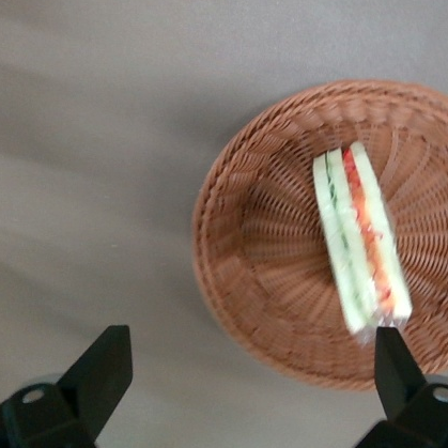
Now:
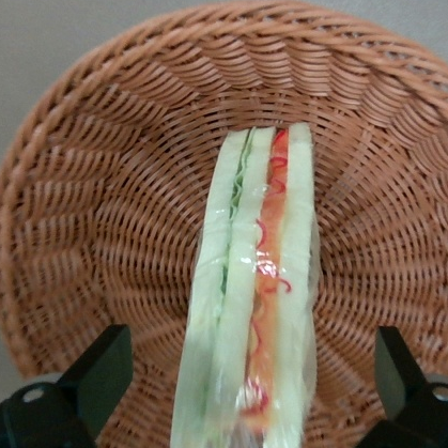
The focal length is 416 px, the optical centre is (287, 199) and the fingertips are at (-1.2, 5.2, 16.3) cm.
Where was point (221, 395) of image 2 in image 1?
[365, 297]
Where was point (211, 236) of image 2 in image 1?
[329, 221]
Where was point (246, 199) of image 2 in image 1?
[340, 195]
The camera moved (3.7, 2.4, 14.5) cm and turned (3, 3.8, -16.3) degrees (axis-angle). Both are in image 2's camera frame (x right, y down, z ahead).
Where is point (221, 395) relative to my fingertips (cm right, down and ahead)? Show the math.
In image 1: (365, 297)
Lens distortion: small
With the camera's turn undone = (365, 297) rotated by (-3, -3.8, 16.3) degrees = (304, 333)
Shift in x = 304 - 221 = 83 px
Pixels from centre = 304 - 287 = 17 px
Depth = (focal length * move right - pixels from centre * move ahead) / shift = (416 * 3.7 - 17 * 14.5) / 83 = (1539.2 - 246.5) / 83 = 1292.7 / 83 = 15.6 cm
Right of the camera = (x - centre x) * depth / focal length = (221 - 287) * 15.6 / 416 = -2.5 cm
Down from the camera = (y - centre y) * depth / focal length = (395 - 199) * 15.6 / 416 = 7.3 cm
From the fingertips = (right, down, depth) - fingertips = (-2.5, 7.3, 15.6) - (-1.2, 5.2, 16.3) = (-1.3, 2.1, -0.7) cm
Would the fingertips close on that exact spot? no
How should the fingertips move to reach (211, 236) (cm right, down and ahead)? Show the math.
In image 1: (329, 221)
Lens distortion: small
With the camera's turn undone = (329, 221) rotated by (-3, -3.8, 16.3) degrees = (291, 250)
Shift in x = 291 - 211 = 80 px
Pixels from centre = 291 - 287 = 4 px
Depth = (focal length * move right - pixels from centre * move ahead) / shift = (416 * 3.7 - 4 * 14.5) / 80 = (1539.2 - 58) / 80 = 1481.2 / 80 = 18.5 cm
Right of the camera = (x - centre x) * depth / focal length = (211 - 287) * 18.5 / 416 = -3.4 cm
Down from the camera = (y - centre y) * depth / focal length = (236 - 199) * 18.5 / 416 = 1.6 cm
From the fingertips = (right, down, depth) - fingertips = (-3.4, 1.6, 18.5) - (-1.2, 5.2, 16.3) = (-2.2, -3.6, 2.2) cm
Would the fingertips close on that exact spot? no
